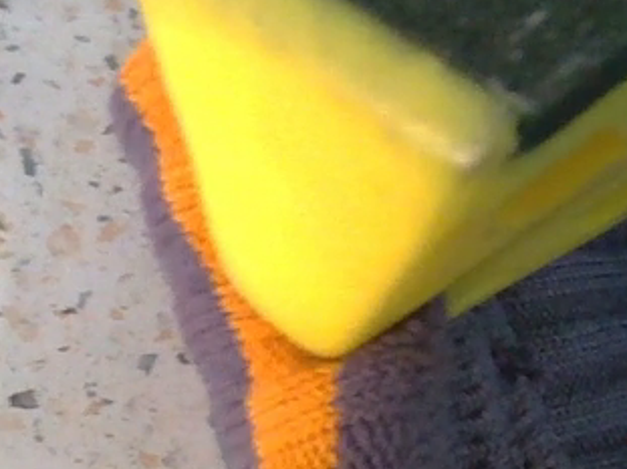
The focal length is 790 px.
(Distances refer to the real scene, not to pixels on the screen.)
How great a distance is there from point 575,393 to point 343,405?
0.063m

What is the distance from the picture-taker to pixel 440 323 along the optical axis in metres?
0.069

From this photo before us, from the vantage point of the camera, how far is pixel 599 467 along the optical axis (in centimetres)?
11.6

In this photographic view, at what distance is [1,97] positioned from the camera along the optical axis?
114 mm

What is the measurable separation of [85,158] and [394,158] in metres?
0.080

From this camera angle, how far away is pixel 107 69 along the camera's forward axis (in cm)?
11.9

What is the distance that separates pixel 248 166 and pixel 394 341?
0.020 metres

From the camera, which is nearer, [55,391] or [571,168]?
[571,168]

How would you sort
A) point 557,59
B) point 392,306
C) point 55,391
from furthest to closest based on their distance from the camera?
point 55,391 → point 392,306 → point 557,59

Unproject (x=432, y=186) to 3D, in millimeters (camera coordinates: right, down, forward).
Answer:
(7, -3, 45)

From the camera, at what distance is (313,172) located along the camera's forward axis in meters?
0.053

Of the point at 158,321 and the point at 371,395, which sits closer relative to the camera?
the point at 371,395

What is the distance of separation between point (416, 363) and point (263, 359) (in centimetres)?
1.4

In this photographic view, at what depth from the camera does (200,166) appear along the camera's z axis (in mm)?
65

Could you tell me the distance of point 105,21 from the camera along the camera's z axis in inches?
4.74

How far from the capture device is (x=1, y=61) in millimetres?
115

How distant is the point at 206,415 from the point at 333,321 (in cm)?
5.6

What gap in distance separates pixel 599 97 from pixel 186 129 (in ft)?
0.110

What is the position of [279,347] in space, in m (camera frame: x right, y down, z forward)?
(-0.003, 0.010, 0.071)

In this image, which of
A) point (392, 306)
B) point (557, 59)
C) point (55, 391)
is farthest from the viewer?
point (55, 391)

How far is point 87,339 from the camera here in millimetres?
111

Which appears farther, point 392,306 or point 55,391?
point 55,391

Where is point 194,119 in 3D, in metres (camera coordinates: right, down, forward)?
(-0.009, -0.009, 0.062)
